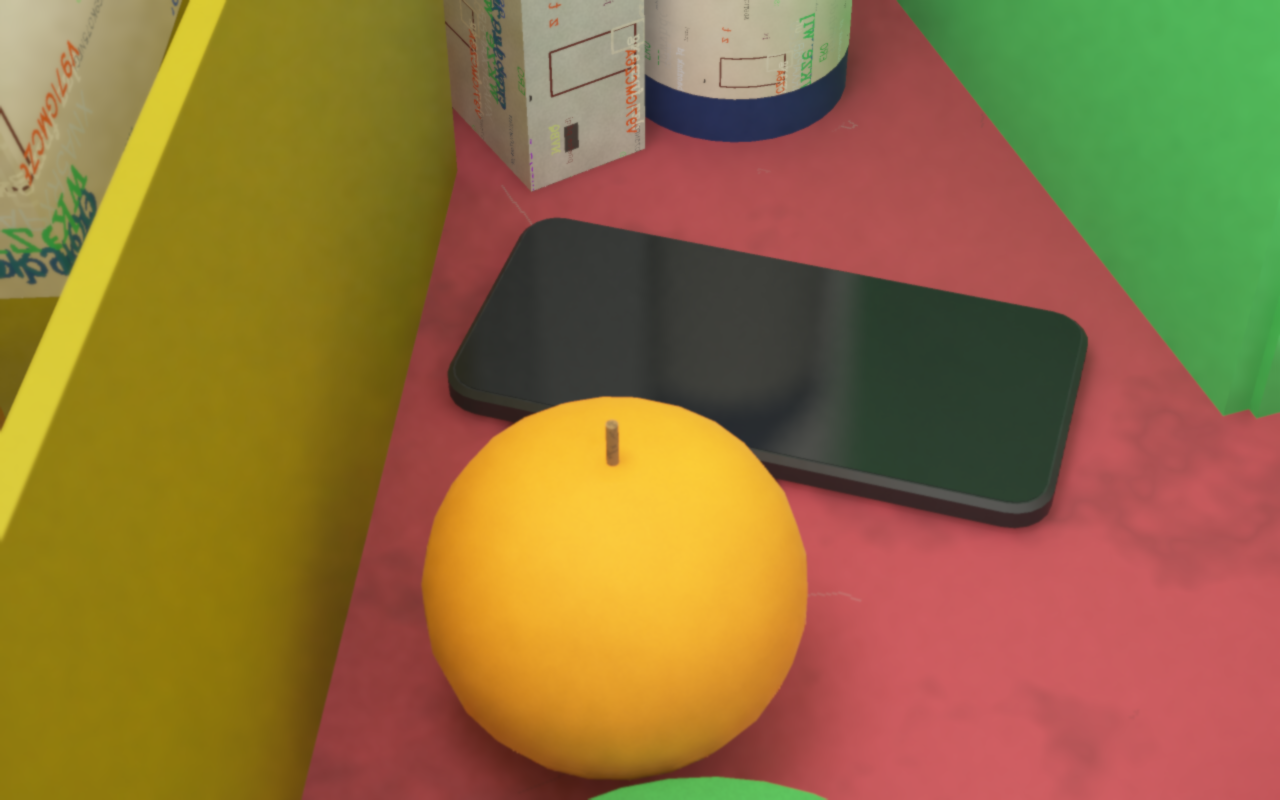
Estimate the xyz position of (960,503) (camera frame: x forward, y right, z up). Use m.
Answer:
(0.486, 0.074, -0.024)

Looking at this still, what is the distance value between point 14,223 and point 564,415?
0.376ft

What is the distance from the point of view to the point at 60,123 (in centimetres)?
36.4

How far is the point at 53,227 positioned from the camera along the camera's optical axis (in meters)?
0.36

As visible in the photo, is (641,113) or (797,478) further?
(641,113)

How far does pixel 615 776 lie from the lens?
0.42 metres

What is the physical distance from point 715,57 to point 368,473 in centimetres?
16.6

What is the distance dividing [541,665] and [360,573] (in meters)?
0.10

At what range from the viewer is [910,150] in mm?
593

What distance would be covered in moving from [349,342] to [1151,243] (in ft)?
0.68

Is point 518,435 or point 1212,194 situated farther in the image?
point 1212,194

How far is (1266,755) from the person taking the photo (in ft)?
1.45

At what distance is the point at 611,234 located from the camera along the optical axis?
1.818 ft

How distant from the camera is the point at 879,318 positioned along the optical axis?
1.738 ft

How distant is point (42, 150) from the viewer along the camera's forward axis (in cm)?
35.7

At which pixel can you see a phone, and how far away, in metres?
(787, 365), 0.517 metres

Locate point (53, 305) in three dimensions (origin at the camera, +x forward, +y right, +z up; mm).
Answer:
(543, -151, 24)

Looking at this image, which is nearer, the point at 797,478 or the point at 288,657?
the point at 288,657
